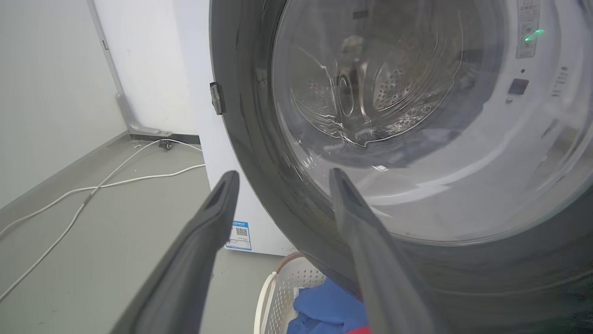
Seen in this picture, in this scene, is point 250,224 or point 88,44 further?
point 88,44

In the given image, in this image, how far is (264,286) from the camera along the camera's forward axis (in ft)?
1.248

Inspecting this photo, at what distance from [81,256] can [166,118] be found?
666mm

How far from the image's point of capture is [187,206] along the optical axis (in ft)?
2.553

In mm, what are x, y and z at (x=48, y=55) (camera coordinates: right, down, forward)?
(-819, -351, 707)

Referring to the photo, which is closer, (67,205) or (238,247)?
(238,247)

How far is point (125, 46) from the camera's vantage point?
2.980 ft

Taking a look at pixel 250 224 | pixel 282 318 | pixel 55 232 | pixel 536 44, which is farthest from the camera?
pixel 55 232

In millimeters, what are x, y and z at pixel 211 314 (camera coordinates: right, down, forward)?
(-182, 341, 493)

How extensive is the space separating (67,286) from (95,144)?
61.7 centimetres

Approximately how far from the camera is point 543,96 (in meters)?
0.311

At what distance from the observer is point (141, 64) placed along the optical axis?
94.3 cm

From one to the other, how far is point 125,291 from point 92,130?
721mm

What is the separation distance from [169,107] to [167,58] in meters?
0.225

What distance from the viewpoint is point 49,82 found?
0.726 m

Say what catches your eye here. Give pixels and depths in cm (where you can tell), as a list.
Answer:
- wall (46, 69): 70.9 cm
- white cable (93, 191)

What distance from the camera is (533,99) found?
1.048 ft

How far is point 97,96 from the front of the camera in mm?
915
